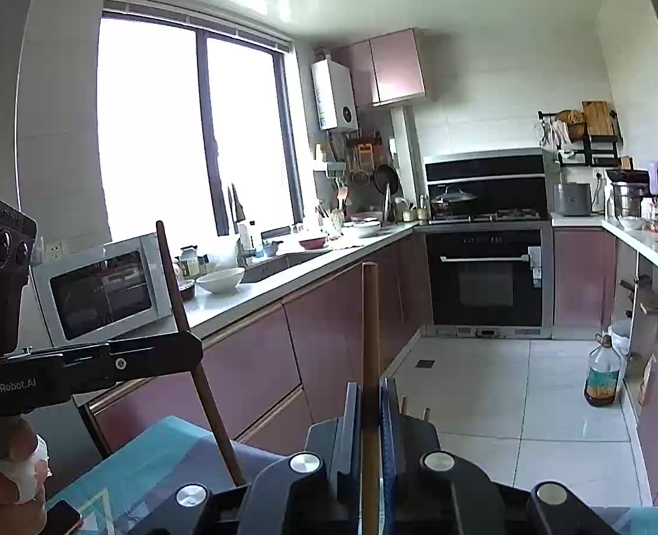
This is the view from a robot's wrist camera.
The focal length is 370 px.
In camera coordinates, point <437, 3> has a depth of 6.0 feet.
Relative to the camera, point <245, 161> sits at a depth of 6.8 feet.
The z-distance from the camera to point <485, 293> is 7.2 feet.
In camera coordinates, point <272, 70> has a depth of 7.5 feet.
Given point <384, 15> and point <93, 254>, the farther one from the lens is point <384, 15>.
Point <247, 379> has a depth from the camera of 3.4 feet.
